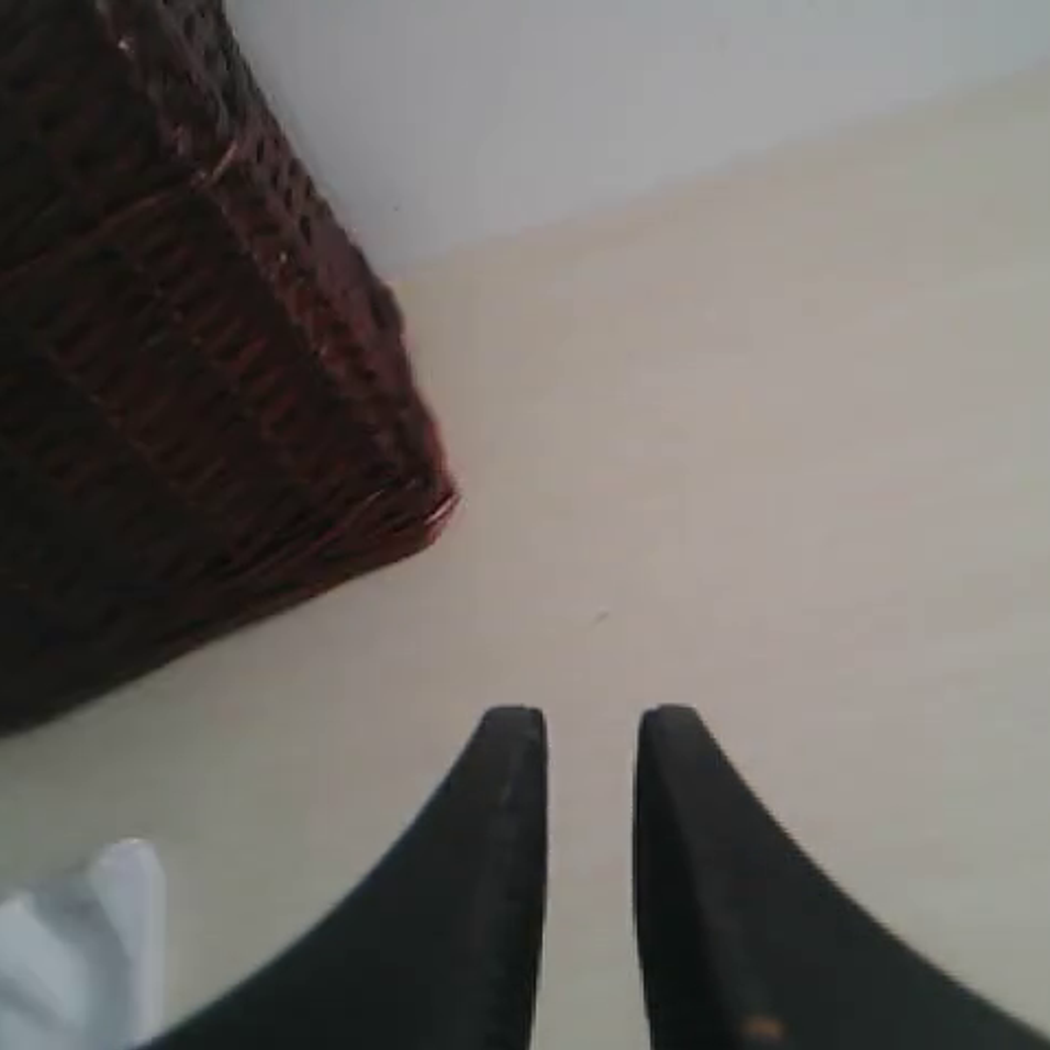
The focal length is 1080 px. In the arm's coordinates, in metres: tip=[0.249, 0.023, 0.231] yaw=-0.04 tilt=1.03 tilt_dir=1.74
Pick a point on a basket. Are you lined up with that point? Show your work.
Basket: pixel (106, 330)
Going straight down, the gripper lands: below the image
Error right in the image ≈ -0.212 m
Error up in the image ≈ 0.229 m
Image right, in the arm's axes = (cos(yaw), sin(yaw)) = (cos(-0.04), sin(-0.04)) = (0.999, -0.040)
Image up, in the arm's axes = (-sin(yaw), cos(yaw)) = (0.040, 0.999)
Move = error right · image right + error up · image up = -0.212 · (0.999, -0.040) + 0.229 · (0.040, 0.999) = (-0.203, 0.237) m
Goal = tip + move = (0.249, 0.023) + (-0.203, 0.237) = (0.046, 0.260) m
Length of the move = √((-0.203)² + 0.237²) = 0.312 m
Lined up (within 0.02 m)? 0.312 ≥ 0.02, so no
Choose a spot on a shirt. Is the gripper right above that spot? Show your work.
Shirt: pixel (42, 965)
Going straight down, the gripper lands: below the image
Error right in the image ≈ -0.307 m
Error up in the image ≈ 0.058 m
Image right, in the arm's axes = (cos(yaw), sin(yaw)) = (cos(-0.04), sin(-0.04)) = (0.999, -0.040)
Image up, in the arm's axes = (-sin(yaw), cos(yaw)) = (0.040, 0.999)
Move = error right · image right + error up · image up = -0.307 · (0.999, -0.040) + 0.058 · (0.040, 0.999) = (-0.304, 0.070) m
Goal = tip + move = (0.249, 0.023) + (-0.304, 0.070) = (-0.055, 0.093) m
Length of the move = √((-0.304)² + 0.070²) = 0.312 m
Lined up (within 0.02 m)? 0.312 ≥ 0.02, so no
